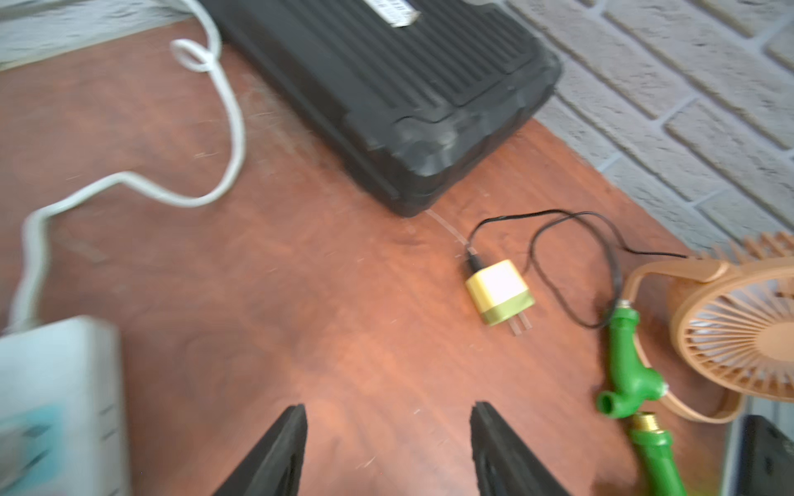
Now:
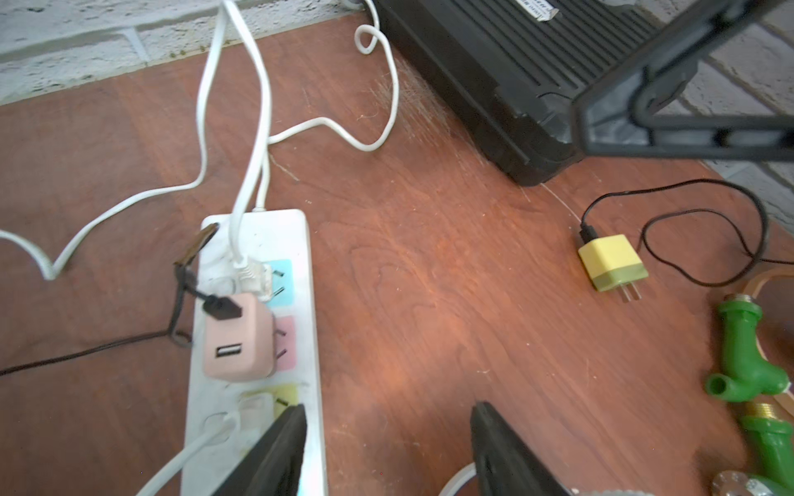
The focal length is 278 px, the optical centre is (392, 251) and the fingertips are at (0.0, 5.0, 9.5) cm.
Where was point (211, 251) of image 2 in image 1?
out of view
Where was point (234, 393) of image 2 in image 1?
out of view
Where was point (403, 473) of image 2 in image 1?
out of view
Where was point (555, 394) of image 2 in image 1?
[451, 465]
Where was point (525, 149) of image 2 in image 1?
[392, 182]
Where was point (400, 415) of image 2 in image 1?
out of view
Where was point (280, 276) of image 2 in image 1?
[37, 436]
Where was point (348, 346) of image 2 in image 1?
[181, 486]
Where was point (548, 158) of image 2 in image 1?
[415, 192]
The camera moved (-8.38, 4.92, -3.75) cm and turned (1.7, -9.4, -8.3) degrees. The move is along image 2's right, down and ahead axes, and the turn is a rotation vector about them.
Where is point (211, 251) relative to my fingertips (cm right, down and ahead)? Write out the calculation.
Match in image 1: out of view, so can't triangulate
Depth by eye: about 20.3 cm
Right of the camera = (x - centre x) * depth / focal length = (211 - 392) * 20.3 / 278 = -13.2 cm
Down from the camera = (y - centre y) * depth / focal length = (251 - 251) * 20.3 / 278 = 0.0 cm
Offset = (right, down, depth) - fingertips = (-13.2, 0.0, 20.3) - (0.0, 5.0, 9.5) = (-13.2, -5.0, 10.8) cm
Would the fingertips close on that exact spot? no
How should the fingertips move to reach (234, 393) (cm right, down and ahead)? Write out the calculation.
Match in image 1: out of view, so can't triangulate
Depth by eye: about 17.4 cm
Right of the camera: about -9.9 cm
Down from the camera: about 8.3 cm
Offset = (right, down, depth) - fingertips = (-9.9, 8.3, 17.4) - (0.0, 5.0, 9.5) = (-9.9, 3.3, 7.9) cm
Would the fingertips close on that exact spot? no
